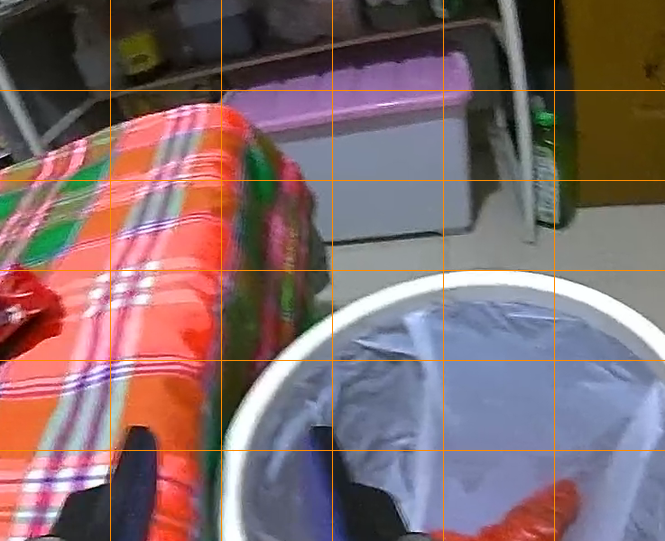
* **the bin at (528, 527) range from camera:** 31.4 centimeters
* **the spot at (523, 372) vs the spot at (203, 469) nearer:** The spot at (203, 469)
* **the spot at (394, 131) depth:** 100.5 centimeters
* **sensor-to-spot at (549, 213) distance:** 107.4 centimeters
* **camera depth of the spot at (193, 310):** 29.1 centimeters
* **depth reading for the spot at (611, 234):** 104.9 centimeters
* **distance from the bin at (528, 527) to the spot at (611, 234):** 89.5 centimeters
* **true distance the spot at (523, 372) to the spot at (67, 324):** 27.7 centimeters
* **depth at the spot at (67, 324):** 29.5 centimeters
